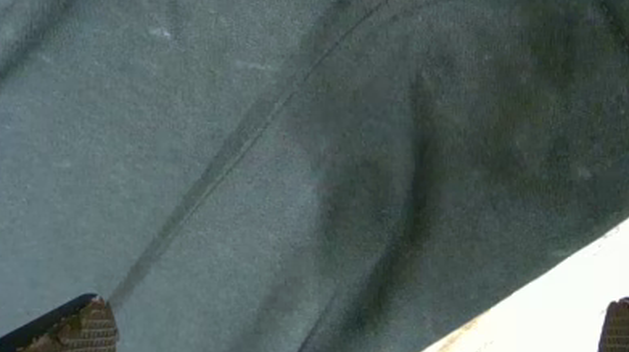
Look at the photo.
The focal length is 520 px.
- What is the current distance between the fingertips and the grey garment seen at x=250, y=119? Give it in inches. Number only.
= 3.8
